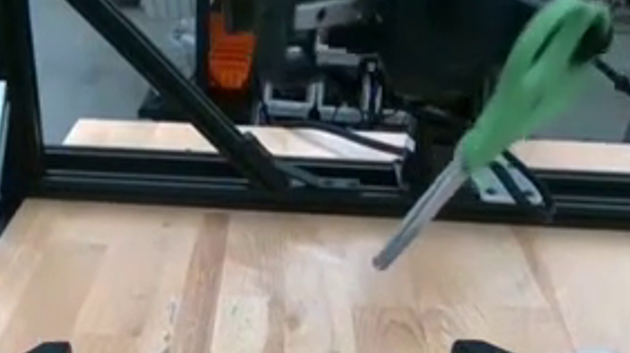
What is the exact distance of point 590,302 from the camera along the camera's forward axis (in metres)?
0.543

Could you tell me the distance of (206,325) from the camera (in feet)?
1.563

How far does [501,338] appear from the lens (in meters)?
0.496

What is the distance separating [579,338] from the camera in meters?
0.504

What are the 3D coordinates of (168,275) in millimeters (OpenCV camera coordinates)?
(-109, 74, 524)

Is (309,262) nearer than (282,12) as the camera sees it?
No

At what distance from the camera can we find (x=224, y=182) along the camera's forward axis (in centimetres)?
62.9

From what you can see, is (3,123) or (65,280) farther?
(3,123)

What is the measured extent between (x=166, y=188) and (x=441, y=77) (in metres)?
0.351

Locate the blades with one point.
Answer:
(414, 220)

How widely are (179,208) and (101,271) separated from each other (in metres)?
0.112

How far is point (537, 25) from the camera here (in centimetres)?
28.0

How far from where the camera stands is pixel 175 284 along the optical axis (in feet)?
1.692

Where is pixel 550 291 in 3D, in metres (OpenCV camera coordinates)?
(0.166, 0.085, 0.551)

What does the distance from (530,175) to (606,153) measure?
15.1 centimetres

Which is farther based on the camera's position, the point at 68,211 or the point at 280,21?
the point at 68,211

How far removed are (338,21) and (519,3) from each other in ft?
0.223

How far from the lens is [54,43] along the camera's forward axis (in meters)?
3.616
